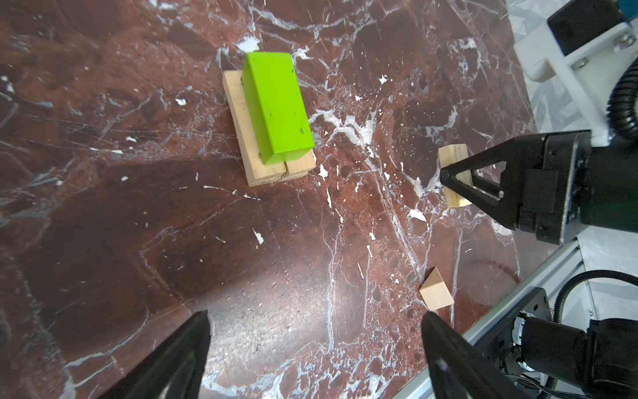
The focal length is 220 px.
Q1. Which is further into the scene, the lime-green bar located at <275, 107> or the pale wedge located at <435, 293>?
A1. The pale wedge.

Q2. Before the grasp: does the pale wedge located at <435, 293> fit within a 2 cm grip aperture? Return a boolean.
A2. False

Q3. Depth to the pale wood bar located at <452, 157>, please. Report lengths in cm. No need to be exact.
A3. 23 cm.

